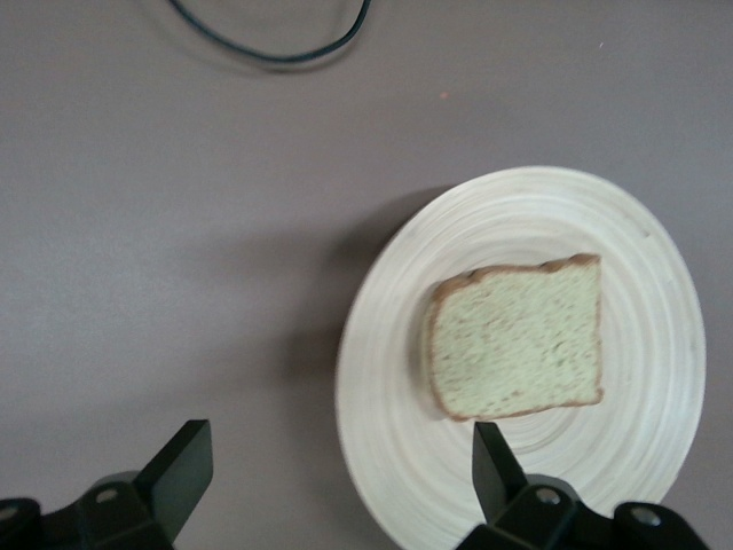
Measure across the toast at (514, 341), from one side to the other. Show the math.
Actual size ≈ 11.2 cm
Opposite edges: (504, 265), (525, 414)
Apparent size = sqrt((525 - 504)^2 + (414 - 265)^2) = 150 px
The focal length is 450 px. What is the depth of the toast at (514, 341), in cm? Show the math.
Depth = focal length * actual size / apparent size = 450 * 11.2 / 150 = 33.6 cm
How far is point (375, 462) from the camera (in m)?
0.300
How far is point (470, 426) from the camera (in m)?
0.338
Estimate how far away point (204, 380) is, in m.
0.295
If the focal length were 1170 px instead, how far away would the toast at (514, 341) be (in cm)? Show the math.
Depth = focal length * actual size / apparent size = 1170 * 11.2 / 150 = 87.4 cm
